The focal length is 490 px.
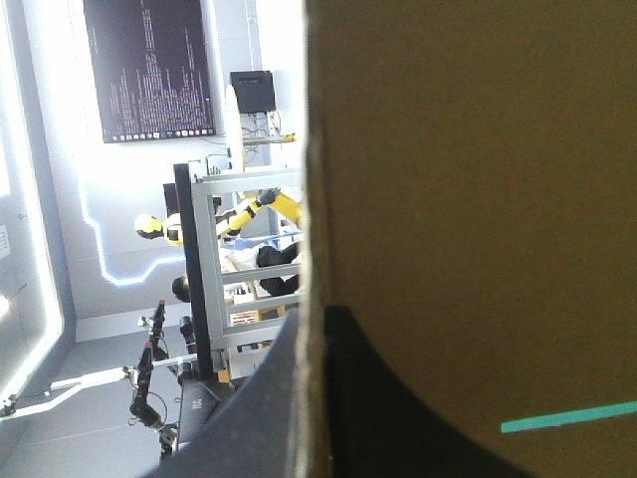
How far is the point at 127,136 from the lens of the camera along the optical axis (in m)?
5.135

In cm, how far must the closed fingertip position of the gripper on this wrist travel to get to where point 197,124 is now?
534.1

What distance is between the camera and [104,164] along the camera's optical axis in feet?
16.881

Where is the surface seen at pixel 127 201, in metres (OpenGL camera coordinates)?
(-1.990, 0.137, -5.268)

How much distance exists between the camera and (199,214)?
5.009ft

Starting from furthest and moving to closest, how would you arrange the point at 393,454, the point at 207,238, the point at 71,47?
the point at 71,47 → the point at 207,238 → the point at 393,454

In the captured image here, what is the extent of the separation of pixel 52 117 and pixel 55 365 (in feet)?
8.221

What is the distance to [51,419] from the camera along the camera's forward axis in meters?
4.084

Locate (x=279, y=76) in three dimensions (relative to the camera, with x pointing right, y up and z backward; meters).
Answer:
(-0.347, 1.350, -4.808)

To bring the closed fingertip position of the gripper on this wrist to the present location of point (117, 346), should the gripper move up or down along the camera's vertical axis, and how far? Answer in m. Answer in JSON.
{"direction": "down", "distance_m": 1.370}

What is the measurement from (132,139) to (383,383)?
215.59 inches

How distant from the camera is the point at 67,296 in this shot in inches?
208.45

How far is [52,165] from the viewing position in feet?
16.618

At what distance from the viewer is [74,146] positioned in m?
5.063

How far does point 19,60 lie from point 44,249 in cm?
182.7

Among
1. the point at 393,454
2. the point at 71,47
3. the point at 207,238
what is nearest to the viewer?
the point at 393,454

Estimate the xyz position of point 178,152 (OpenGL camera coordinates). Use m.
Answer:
(-1.449, 0.657, -5.253)

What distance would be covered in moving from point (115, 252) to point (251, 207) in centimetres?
293.7

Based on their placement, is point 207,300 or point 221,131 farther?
point 221,131

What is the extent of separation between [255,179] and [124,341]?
427.4 cm

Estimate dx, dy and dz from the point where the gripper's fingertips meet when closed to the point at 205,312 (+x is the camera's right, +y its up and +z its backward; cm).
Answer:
(-35.1, -28.2, -145.8)

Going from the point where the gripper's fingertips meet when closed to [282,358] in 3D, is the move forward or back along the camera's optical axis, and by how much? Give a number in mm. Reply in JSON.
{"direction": "back", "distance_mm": 29}

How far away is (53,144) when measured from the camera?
5.029m

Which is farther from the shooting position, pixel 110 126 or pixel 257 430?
pixel 110 126

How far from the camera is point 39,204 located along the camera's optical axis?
487.0cm

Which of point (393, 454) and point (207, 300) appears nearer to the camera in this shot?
point (393, 454)

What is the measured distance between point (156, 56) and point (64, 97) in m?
1.004
